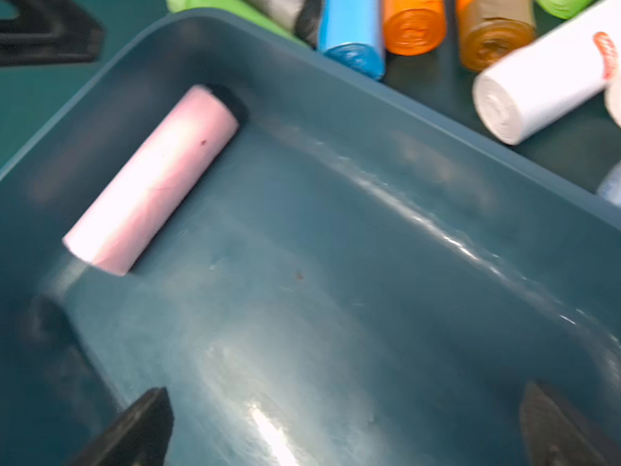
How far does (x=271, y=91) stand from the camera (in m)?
0.247

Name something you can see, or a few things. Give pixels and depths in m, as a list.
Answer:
- storage box [372,90]: 0.178 m

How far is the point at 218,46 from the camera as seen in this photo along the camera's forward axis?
0.802 feet

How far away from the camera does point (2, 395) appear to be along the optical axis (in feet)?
0.671

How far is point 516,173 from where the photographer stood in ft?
0.485

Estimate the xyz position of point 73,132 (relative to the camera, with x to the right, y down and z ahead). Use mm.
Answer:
(-152, -61, 235)

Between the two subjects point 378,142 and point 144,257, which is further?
point 144,257

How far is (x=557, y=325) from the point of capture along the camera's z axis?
0.187 meters

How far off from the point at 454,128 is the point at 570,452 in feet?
0.403

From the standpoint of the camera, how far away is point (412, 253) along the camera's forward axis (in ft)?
0.712

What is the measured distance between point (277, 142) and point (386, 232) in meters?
0.104

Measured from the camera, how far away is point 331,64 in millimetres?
190

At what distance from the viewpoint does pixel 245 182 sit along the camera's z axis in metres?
0.259

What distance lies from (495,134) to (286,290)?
0.552ft

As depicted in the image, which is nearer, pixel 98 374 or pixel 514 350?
pixel 514 350

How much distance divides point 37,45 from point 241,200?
14.0cm

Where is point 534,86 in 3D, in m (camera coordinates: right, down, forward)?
(0.131, -0.080, 0.196)

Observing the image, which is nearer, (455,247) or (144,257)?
(455,247)
